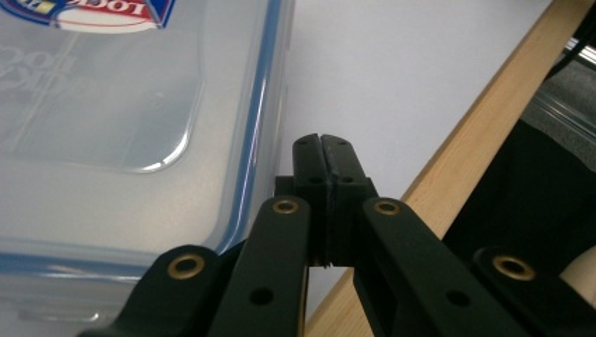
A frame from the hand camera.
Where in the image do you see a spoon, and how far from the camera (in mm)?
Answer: I can't spot any spoon.
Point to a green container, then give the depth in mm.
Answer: I can't answer that: there isn't a green container in the photo.
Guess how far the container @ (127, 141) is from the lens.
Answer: 153 millimeters
